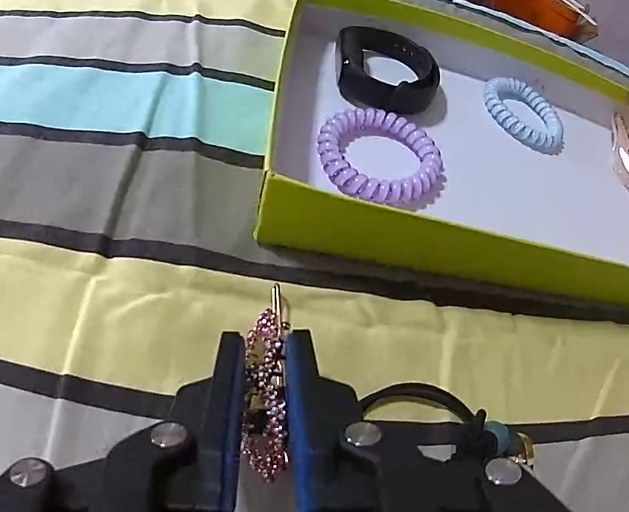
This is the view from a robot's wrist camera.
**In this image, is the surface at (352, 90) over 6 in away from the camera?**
Yes

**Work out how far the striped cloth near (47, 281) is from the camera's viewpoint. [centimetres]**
The striped cloth near (47, 281) sits about 13.3 cm away.

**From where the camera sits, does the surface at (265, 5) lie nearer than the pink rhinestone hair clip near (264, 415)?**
No

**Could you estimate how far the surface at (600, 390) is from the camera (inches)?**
6.2 in, roughly.

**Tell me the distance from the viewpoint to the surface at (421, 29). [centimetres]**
23.0 cm, roughly.

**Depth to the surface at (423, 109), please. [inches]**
Approximately 8.4 in.

